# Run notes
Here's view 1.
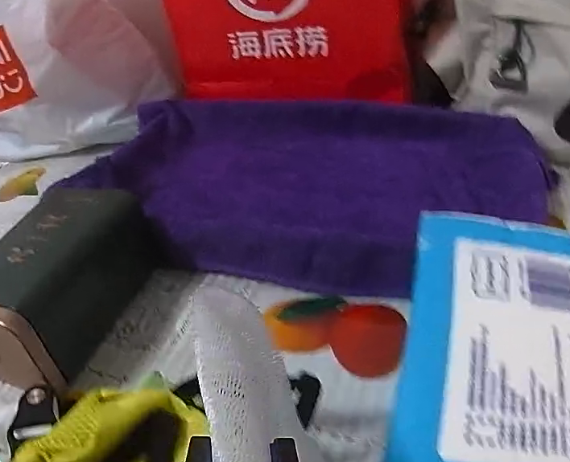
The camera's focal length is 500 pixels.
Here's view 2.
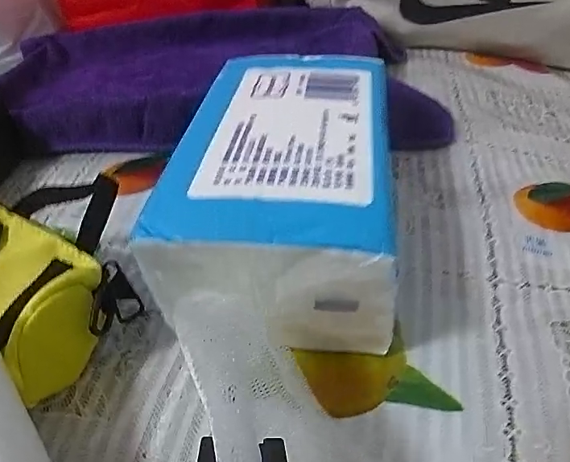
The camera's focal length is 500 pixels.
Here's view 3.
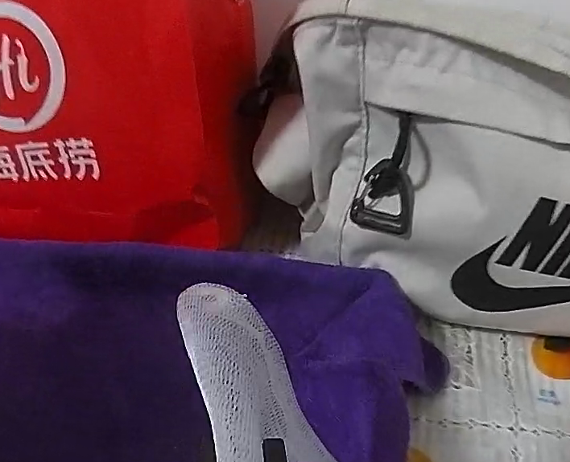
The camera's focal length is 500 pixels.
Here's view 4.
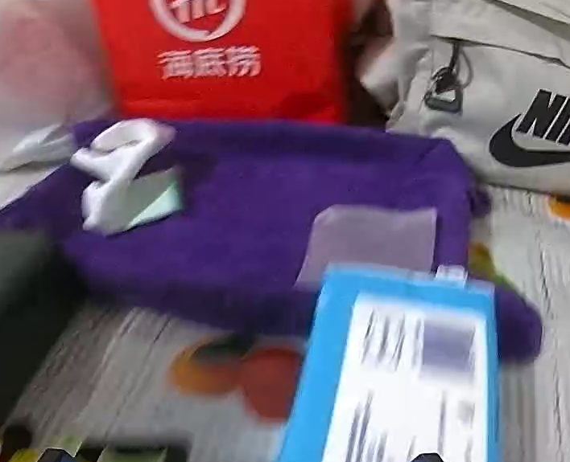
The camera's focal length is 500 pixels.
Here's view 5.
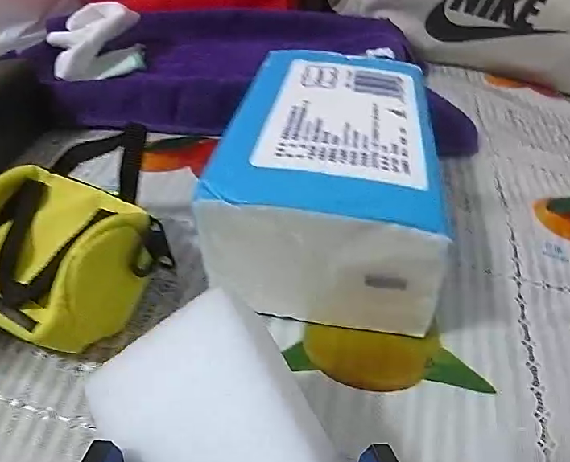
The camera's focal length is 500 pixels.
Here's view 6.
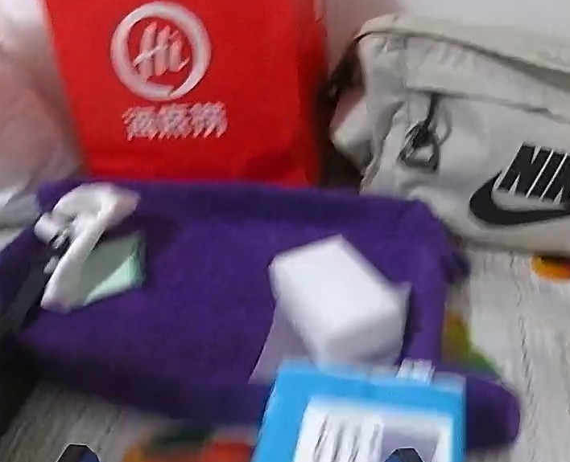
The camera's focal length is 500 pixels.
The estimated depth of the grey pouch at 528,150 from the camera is 13.6 inches.
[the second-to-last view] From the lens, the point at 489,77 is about 17.5 inches away.
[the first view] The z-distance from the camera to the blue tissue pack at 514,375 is 6.3 inches.
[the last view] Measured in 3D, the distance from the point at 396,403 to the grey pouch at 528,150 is 9.7 inches.
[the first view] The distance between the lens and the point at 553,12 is 13.7 inches.
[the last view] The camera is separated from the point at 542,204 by 14.0 inches.
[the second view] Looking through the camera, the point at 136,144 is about 12.3 inches away.
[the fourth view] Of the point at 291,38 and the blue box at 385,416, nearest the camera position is the blue box at 385,416.
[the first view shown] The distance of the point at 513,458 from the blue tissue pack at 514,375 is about 1.3 inches.
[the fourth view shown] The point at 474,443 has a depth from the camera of 6.7 inches.
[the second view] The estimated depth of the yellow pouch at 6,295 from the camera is 7.1 inches.
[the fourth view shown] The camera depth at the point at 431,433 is 6.9 inches.
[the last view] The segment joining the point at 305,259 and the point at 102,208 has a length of 7.0 inches.
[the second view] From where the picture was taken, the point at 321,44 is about 15.4 inches away.
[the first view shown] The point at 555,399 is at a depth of 5.8 inches.
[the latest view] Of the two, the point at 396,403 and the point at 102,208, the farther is the point at 102,208.
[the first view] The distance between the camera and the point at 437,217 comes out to 9.4 inches.
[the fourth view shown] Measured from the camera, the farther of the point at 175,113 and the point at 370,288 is the point at 175,113.
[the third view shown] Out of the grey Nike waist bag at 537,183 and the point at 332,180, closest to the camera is the grey Nike waist bag at 537,183.
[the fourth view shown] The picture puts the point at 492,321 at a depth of 8.6 inches.
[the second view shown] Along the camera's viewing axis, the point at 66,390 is 6.9 inches out.
